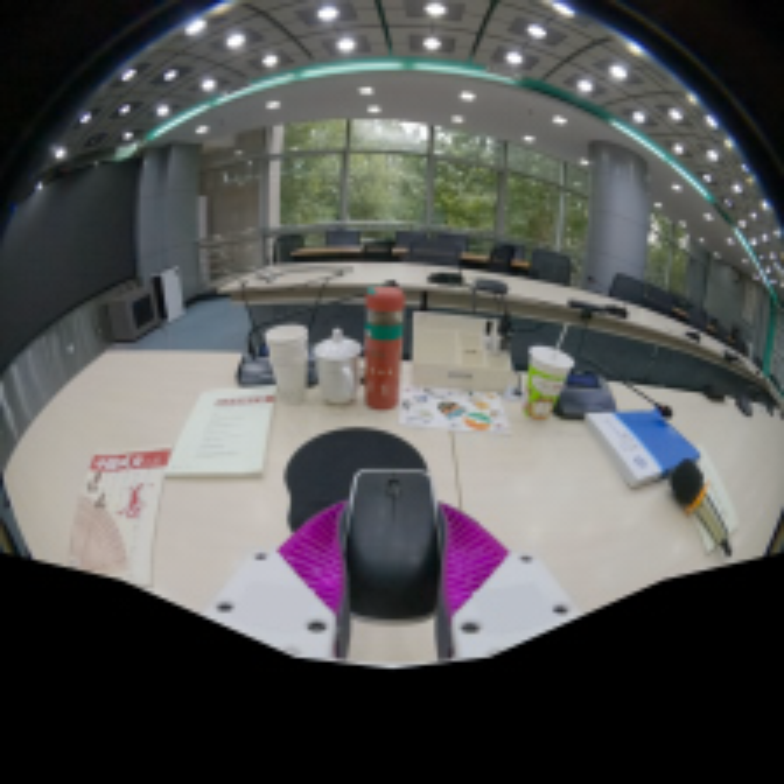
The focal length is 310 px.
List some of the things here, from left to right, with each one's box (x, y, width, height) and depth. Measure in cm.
pale green booklet: [168, 385, 108, 91]; 48.4 cm
black mouse pad: [284, 427, 143, 105]; 42.8 cm
white lidded mug: [315, 329, 45, 77]; 52.8 cm
red thermos bottle: [364, 287, 42, 123]; 48.5 cm
colorful sticker sheet: [399, 388, 112, 46]; 59.6 cm
beige box: [413, 312, 101, 80]; 67.7 cm
white paper cup: [525, 346, 49, 74]; 49.9 cm

